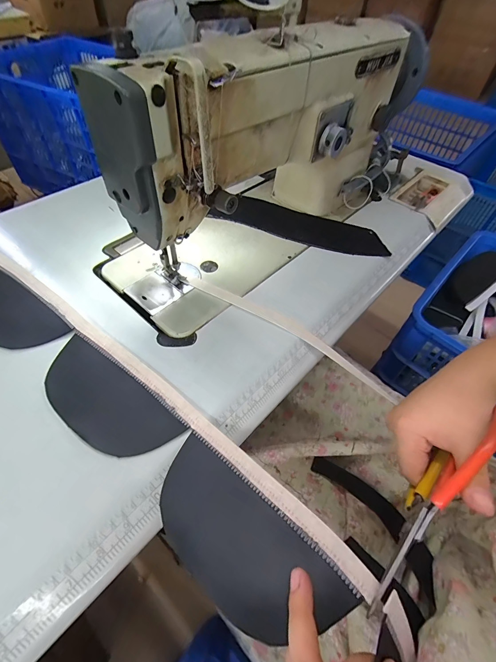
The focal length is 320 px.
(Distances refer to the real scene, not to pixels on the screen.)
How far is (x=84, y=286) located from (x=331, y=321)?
0.325 metres

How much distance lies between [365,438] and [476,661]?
0.283m

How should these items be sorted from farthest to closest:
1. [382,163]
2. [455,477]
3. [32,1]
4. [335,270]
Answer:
[32,1] → [382,163] → [335,270] → [455,477]

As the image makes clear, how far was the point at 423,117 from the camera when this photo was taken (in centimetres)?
172.8

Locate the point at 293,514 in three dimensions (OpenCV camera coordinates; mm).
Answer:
(36, 143, 249)

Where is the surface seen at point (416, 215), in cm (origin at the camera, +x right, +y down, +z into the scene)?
(29.7, -20.3, 56.2)

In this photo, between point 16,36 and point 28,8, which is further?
point 28,8

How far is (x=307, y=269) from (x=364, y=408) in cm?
23.2

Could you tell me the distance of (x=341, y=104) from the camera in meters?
0.400

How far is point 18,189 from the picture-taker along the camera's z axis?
1757mm

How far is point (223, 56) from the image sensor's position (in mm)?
276

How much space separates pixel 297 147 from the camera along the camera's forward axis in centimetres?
39.9

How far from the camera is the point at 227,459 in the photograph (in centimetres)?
28.4

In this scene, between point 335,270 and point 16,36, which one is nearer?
point 335,270

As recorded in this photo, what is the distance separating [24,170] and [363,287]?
4.656 ft

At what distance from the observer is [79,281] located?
42.2 cm

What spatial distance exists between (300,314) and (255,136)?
208mm

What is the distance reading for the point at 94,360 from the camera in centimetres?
34.7

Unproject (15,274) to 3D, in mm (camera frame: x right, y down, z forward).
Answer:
(-300, -73, 411)

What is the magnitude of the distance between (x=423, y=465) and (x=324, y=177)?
42.1 cm

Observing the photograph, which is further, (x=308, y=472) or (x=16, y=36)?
(x=16, y=36)

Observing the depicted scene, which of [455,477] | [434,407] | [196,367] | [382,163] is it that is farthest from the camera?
[382,163]

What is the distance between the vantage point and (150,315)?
393 millimetres
